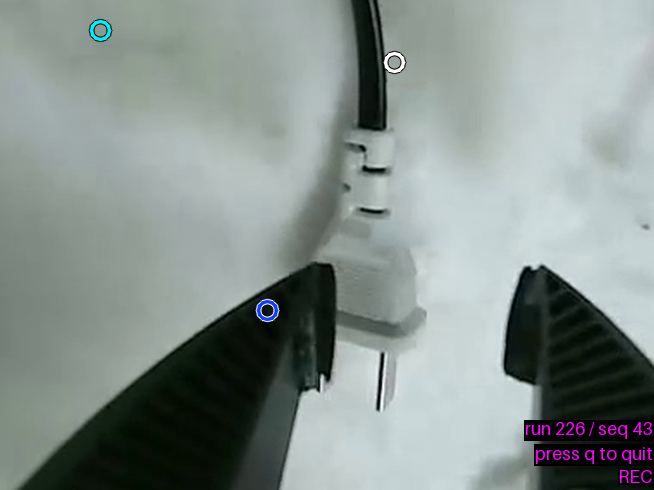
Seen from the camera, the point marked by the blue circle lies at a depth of 121 millimetres.
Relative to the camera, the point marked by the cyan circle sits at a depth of 132 millimetres.
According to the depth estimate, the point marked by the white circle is 132 millimetres from the camera.
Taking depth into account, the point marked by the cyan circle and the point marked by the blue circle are 56 millimetres apart.
